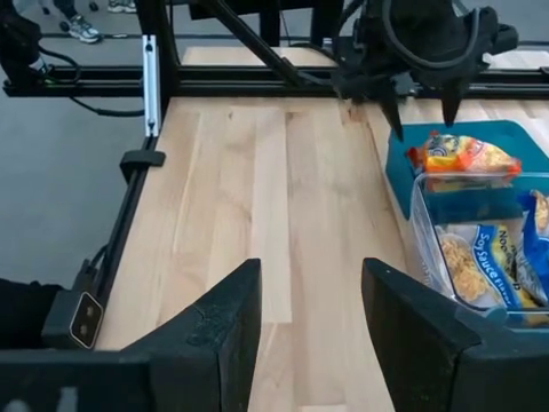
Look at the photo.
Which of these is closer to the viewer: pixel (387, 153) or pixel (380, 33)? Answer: Pixel (380, 33).
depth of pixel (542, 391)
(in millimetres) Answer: About 43 mm.
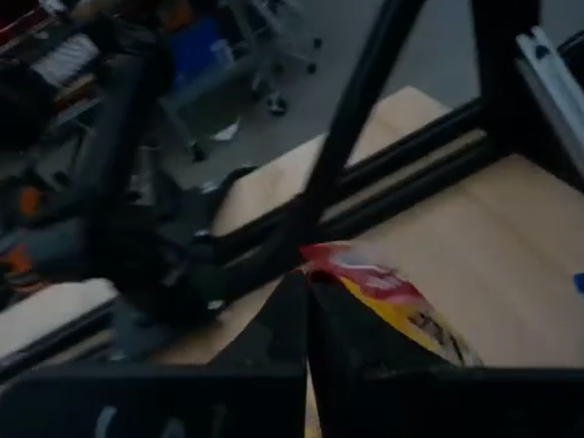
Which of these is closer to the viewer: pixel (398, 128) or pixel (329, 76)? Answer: Pixel (398, 128).
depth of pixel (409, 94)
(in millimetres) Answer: About 516 mm.
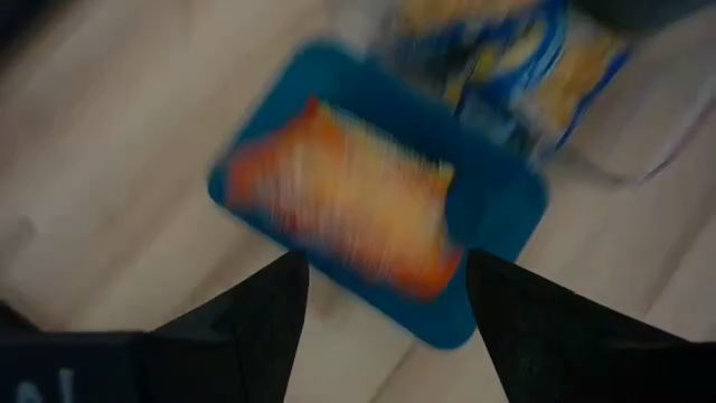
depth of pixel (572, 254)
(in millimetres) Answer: About 281 mm.
